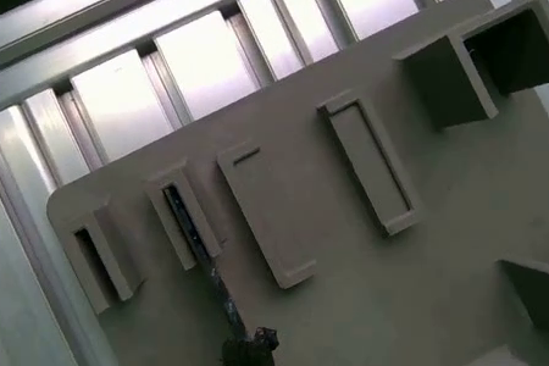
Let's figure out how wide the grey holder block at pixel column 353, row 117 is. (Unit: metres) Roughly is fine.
0.02
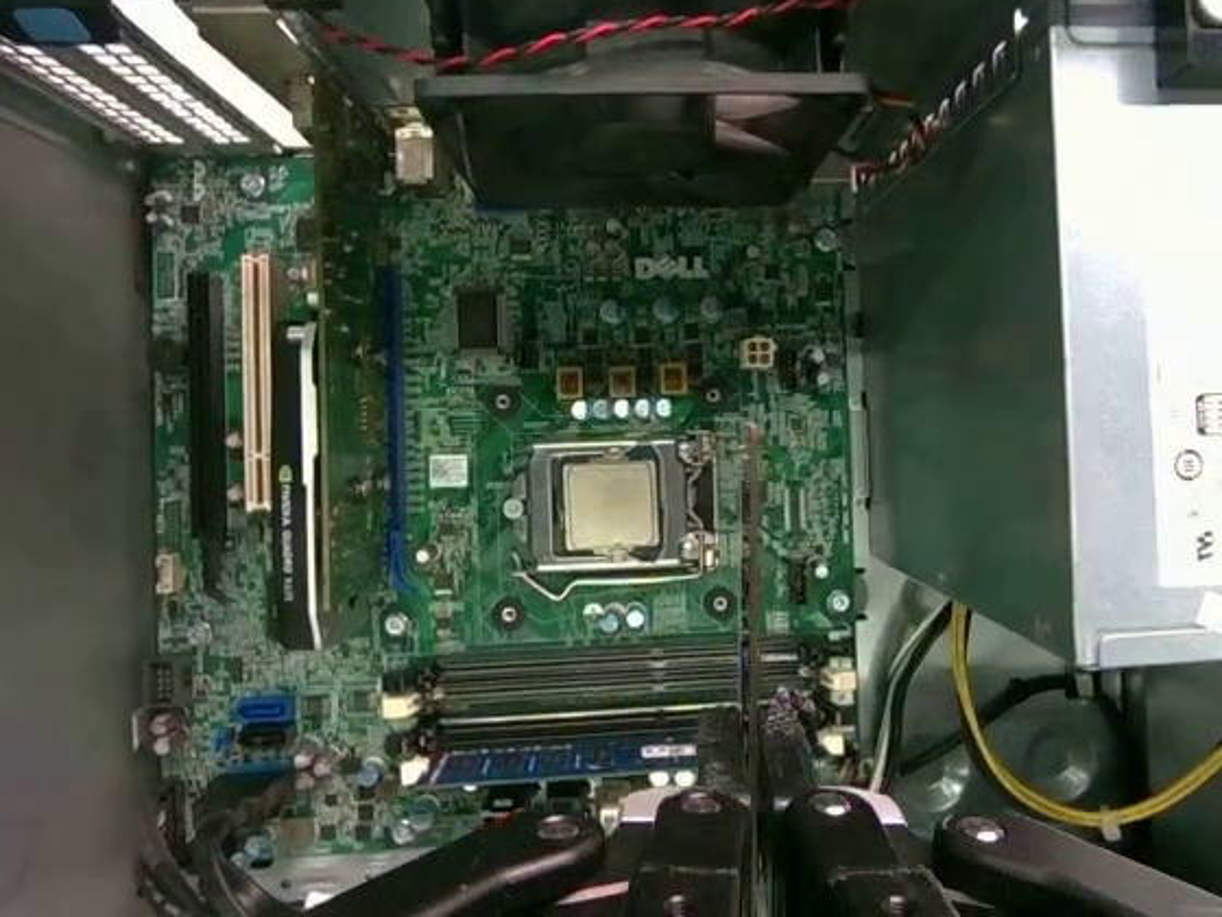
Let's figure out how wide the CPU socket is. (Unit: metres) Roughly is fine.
0.05
